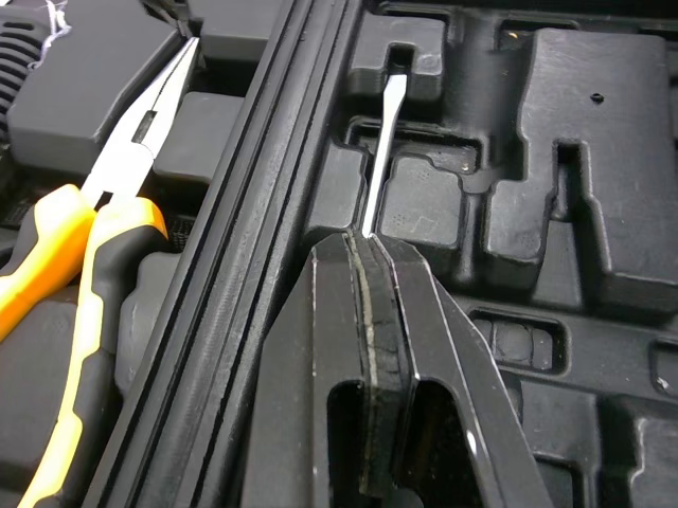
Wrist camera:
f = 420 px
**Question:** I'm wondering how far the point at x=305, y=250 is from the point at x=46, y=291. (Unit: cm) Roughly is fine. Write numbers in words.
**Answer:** seven centimetres

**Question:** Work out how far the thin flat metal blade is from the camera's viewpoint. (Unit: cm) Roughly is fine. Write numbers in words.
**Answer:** twelve centimetres

